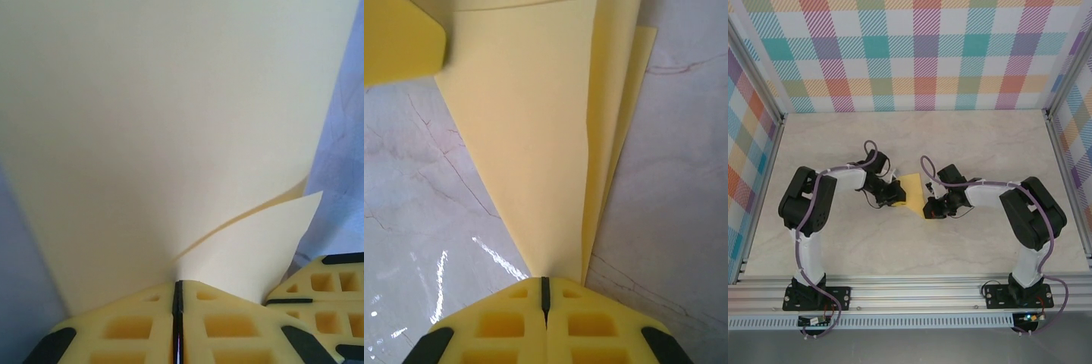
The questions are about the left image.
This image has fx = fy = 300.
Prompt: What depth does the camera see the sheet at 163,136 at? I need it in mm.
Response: 69 millimeters

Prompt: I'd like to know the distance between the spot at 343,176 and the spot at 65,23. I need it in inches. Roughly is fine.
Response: 7 inches

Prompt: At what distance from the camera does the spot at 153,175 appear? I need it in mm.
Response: 72 millimeters

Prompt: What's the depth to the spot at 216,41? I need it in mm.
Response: 70 millimeters

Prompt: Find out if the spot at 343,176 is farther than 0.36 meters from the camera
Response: no

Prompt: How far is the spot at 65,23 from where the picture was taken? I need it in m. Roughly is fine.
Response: 0.05 meters

